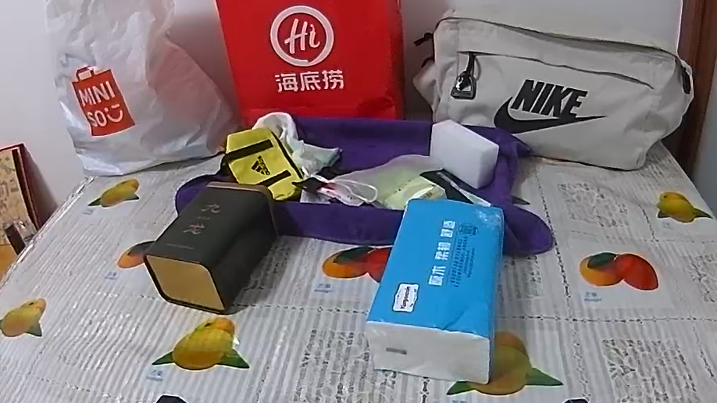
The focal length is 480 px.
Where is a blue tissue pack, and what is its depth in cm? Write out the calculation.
Position in the image: (430, 319)
Edge pixels: (379, 282), (495, 294)
Span in the image = sqrt((495 - 379)^2 + (294 - 282)^2) = 117 px
Physical span ≈ 8.5 cm
Distance = focal length * physical span / span in the image = 480 * 8.5 / 117 = 34.9 cm
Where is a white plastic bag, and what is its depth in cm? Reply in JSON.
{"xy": [139, 105], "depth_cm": 54.7}
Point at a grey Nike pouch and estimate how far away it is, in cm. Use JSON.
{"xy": [586, 90], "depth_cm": 52.7}
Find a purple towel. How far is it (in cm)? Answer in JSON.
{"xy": [369, 143], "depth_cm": 62.5}
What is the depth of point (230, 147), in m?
0.522
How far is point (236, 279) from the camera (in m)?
0.428
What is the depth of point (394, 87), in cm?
60.9
